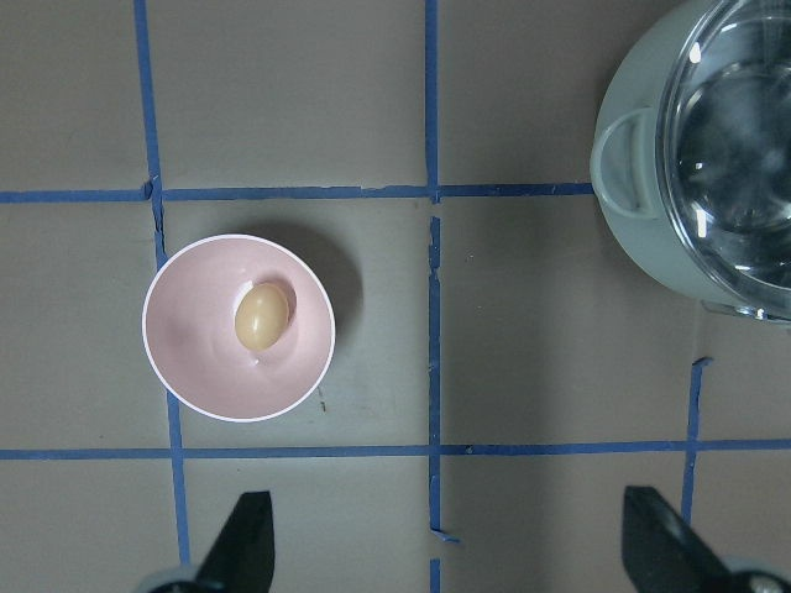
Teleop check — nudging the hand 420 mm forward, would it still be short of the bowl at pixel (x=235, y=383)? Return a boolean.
false

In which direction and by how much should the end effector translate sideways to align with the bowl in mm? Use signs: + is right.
-154

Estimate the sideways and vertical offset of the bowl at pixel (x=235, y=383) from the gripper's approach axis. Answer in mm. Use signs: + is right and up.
[-154, -51]

